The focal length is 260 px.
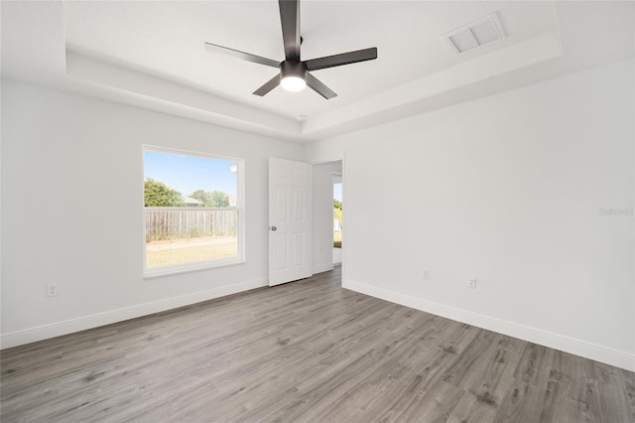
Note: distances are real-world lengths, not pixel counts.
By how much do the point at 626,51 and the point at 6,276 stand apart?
5800 mm

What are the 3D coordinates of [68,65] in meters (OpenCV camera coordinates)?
(-2.33, -1.37, 2.47)

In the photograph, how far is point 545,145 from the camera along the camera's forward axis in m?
2.59

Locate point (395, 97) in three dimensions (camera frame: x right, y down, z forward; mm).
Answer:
(955, -1393, 3232)

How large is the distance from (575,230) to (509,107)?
1.38m

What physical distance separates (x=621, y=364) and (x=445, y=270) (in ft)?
5.05

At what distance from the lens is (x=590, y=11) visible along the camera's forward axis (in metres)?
1.70

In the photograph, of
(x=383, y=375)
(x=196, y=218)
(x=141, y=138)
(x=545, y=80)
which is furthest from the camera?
(x=196, y=218)

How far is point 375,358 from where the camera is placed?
2.36m

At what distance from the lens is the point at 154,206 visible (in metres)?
3.51

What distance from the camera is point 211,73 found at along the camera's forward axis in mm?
2887

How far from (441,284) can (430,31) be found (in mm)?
2746

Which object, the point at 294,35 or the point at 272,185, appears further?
the point at 272,185

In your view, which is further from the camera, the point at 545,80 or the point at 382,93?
the point at 382,93

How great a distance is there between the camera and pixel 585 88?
7.87 feet

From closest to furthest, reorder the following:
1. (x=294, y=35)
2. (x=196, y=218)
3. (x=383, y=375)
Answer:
(x=294, y=35), (x=383, y=375), (x=196, y=218)

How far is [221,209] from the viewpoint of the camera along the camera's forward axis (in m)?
4.15

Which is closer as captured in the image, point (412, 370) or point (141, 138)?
point (412, 370)

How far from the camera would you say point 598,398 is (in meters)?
1.88

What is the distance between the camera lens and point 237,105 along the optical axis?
369 cm

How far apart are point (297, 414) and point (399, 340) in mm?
1377

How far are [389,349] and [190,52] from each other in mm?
3407

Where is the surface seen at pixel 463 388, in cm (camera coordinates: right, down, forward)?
(109, 132, 197)
